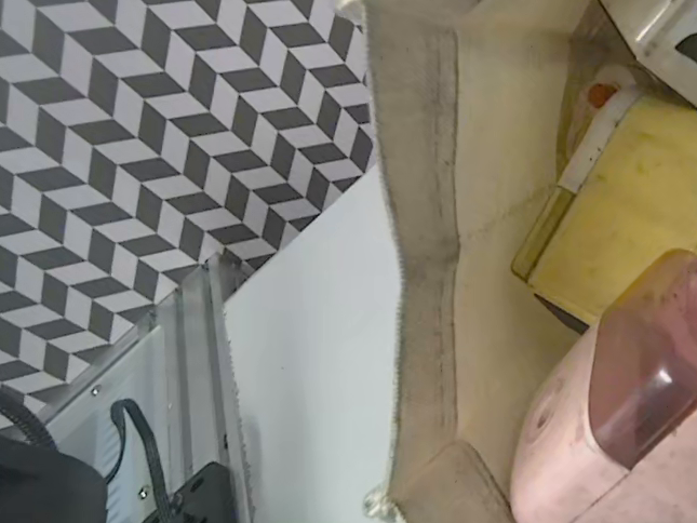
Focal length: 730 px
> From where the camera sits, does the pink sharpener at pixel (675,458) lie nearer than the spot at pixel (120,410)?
yep
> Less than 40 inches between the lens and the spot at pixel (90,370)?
yep
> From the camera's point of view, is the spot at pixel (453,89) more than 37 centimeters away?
nope
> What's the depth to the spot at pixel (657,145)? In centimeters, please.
23.1 centimeters, roughly.
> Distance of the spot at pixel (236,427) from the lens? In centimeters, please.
Roughly 48.1 centimeters from the viewpoint.
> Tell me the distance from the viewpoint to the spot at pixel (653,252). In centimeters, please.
It's roughly 21.4 centimeters from the lens.
